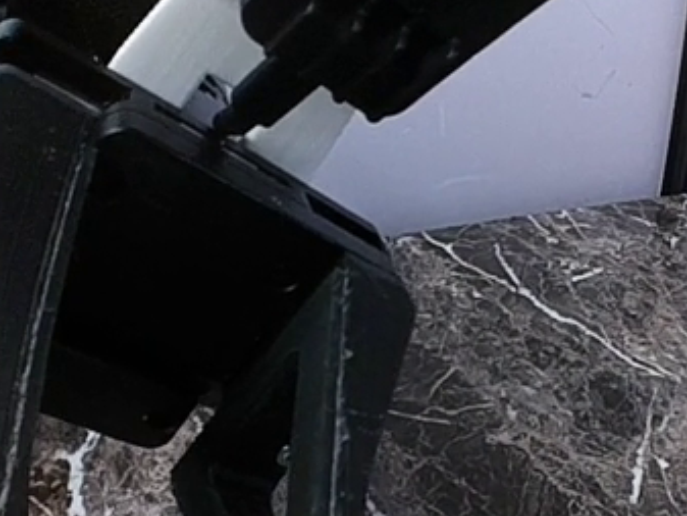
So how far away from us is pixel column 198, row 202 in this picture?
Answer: 12.4 cm
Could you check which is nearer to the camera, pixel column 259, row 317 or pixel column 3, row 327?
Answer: pixel column 3, row 327
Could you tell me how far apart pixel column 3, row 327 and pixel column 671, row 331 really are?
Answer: 51.0 cm
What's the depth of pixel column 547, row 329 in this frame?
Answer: 50.3 cm
